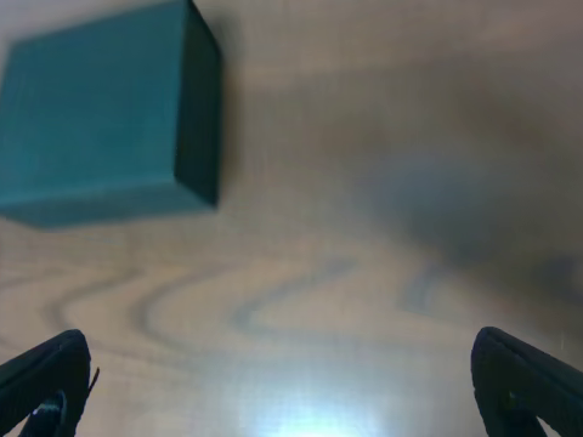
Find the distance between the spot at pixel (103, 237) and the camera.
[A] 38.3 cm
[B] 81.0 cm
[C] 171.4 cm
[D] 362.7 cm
A
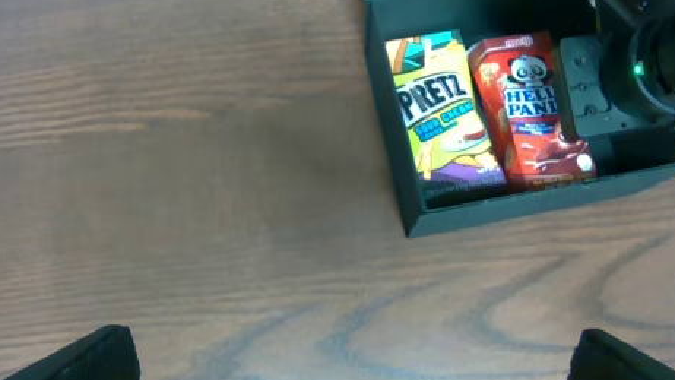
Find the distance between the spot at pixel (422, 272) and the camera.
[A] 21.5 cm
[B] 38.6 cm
B
